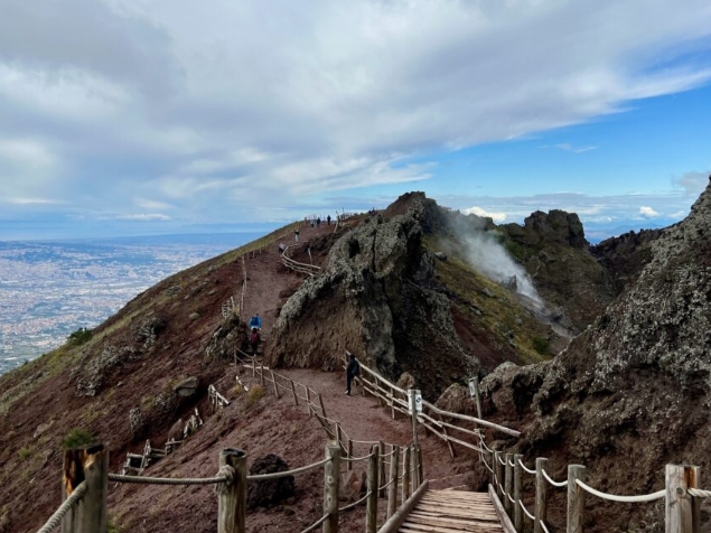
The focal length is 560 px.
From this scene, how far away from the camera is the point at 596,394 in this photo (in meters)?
9.73

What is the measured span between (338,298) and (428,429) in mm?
9080

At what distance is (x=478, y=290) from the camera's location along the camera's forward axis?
53.7m

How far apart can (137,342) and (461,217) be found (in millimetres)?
51446

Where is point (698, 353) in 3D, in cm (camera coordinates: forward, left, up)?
(795, -478, -121)

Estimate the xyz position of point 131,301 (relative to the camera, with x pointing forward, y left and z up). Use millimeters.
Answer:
(54172, 21888, -3451)

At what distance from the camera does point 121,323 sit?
43.4 meters

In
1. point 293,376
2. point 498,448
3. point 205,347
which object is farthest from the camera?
point 205,347

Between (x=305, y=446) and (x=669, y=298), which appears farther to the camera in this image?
(x=305, y=446)

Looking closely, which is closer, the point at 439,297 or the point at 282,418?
the point at 282,418

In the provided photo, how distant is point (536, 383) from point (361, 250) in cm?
2066

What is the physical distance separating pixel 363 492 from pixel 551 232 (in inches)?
2794

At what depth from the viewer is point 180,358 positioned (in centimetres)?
3024

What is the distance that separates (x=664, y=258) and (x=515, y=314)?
148 feet

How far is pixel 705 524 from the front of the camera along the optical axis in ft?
20.8

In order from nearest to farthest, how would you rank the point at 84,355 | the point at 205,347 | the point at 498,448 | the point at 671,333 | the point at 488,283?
the point at 671,333 < the point at 498,448 < the point at 205,347 < the point at 84,355 < the point at 488,283

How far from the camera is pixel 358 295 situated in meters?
24.8

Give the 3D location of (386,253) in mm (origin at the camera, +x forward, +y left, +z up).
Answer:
(30620, -1699, 699)

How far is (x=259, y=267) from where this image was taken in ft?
161

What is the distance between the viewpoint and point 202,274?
48590 millimetres

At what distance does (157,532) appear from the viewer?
1224 cm

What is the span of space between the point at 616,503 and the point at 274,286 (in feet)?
118

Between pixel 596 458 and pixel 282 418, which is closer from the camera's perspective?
pixel 596 458
